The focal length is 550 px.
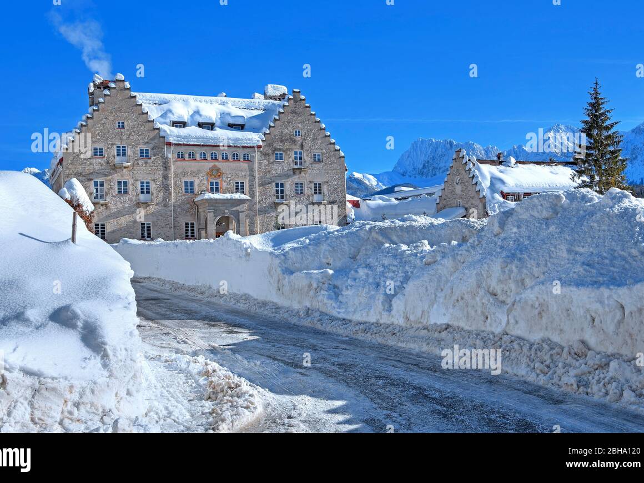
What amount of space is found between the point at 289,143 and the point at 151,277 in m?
21.9

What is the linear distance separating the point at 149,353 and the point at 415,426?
544 centimetres

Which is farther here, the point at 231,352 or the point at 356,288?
the point at 356,288

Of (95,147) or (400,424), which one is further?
(95,147)

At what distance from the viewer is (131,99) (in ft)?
148

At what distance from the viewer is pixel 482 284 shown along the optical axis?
34.6 feet

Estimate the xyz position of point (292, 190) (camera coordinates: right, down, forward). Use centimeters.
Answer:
(-266, -459, 4920)

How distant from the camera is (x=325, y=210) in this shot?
49307 mm

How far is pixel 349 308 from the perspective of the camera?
1372 centimetres

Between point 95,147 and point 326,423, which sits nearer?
point 326,423

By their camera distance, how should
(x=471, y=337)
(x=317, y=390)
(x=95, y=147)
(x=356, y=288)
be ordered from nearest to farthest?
(x=317, y=390), (x=471, y=337), (x=356, y=288), (x=95, y=147)

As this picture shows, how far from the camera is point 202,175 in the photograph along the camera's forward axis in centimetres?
4706

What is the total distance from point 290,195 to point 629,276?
41571 mm

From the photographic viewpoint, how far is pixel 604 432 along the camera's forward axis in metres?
5.99

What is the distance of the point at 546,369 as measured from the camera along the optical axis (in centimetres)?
814

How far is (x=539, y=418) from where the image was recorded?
6.41m

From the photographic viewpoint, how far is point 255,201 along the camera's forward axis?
47.9 metres

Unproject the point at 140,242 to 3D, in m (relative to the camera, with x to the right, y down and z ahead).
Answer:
(-12.02, 0.05, 36.10)

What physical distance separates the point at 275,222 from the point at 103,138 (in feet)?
51.5

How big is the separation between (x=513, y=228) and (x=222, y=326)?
23.8 ft

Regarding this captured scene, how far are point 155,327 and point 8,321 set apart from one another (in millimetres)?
7843

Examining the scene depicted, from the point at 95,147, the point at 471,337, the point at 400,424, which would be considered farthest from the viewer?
the point at 95,147

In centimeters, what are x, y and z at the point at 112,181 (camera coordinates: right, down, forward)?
(-1698, -485, 4432)
